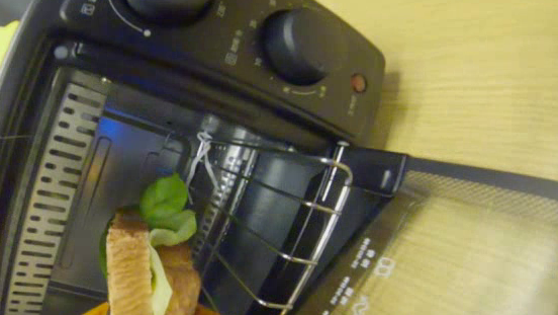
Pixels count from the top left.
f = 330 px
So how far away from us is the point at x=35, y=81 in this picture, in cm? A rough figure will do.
10 cm.
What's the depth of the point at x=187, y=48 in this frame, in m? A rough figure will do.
0.13 m.
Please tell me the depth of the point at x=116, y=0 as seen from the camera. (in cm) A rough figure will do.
11 cm.
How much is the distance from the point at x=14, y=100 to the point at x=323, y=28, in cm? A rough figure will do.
14 cm.
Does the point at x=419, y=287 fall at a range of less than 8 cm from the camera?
Nope.
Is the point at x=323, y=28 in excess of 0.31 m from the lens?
Nope.
